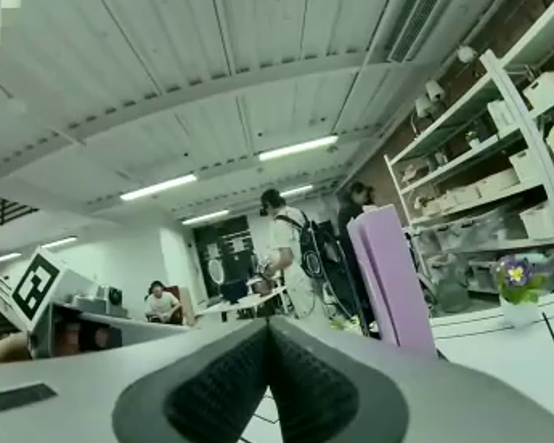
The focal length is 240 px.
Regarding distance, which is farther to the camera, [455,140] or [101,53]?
[455,140]

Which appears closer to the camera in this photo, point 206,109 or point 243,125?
point 206,109

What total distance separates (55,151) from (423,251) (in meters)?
4.731

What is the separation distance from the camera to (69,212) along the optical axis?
3813 millimetres

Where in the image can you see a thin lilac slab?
(391, 275)

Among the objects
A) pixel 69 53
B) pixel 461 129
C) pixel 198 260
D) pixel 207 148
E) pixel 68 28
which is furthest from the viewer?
pixel 198 260

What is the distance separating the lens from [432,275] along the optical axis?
292.1cm

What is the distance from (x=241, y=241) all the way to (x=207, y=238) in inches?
33.60

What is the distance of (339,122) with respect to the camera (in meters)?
3.900

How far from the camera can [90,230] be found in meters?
5.191

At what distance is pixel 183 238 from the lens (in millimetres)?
6041

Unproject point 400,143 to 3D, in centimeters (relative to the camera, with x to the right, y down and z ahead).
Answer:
(223.7, -136.8, 396.5)

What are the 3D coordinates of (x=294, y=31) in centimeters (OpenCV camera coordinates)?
(17.9, -177.6, 188.1)

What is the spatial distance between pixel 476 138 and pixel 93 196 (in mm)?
5864

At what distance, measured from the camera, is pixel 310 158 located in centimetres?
510.7

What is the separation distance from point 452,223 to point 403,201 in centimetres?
106.0

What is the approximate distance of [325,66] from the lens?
2.281 metres

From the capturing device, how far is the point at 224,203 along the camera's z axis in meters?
5.811
